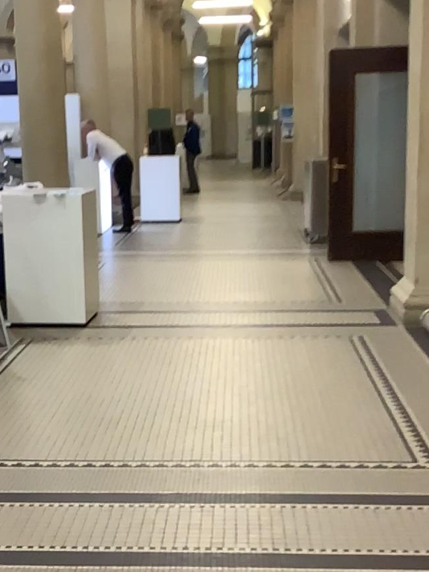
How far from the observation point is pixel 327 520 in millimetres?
3850

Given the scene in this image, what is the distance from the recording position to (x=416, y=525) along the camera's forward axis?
12.4 ft

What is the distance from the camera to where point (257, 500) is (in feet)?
13.3

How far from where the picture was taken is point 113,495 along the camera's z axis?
13.6 feet
